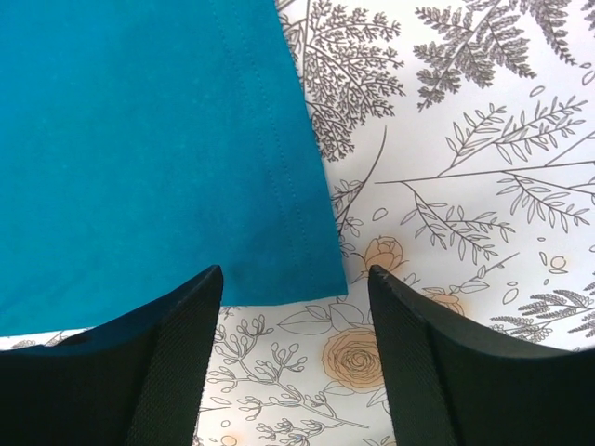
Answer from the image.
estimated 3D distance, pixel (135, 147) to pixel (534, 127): 155 millimeters
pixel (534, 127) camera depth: 134 millimeters
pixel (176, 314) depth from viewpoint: 94 millimeters
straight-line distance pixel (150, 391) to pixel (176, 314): 21 millimeters
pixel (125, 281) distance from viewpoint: 173 millimeters
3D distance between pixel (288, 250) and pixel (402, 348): 71 millimeters
